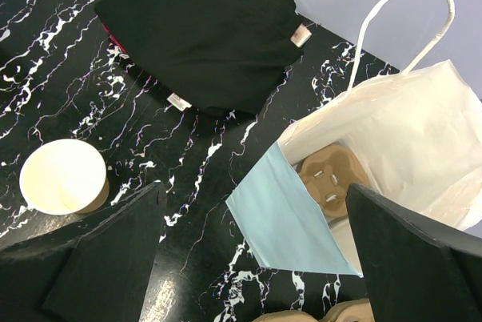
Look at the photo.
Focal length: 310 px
Prompt: OK, so which way does the takeout coffee cup seen at [62, 177] need to be slid to line up with the gripper, left or right in this view?
Response: right

Prompt: in the photo, which way should the gripper shift sideways to get out of the way of the brown cup carrier seen at [329, 170]?
Response: left

Prompt: Does the gripper overshoot the takeout coffee cup seen at [62, 177] with its fingertips when it advances 80 millimeters in its pointing direction? True or false?
Response: false

Prompt: Moving forward 100 millimeters, would the gripper's fingertips stop short of the brown cup carrier seen at [329, 170]? True or false?
Response: true

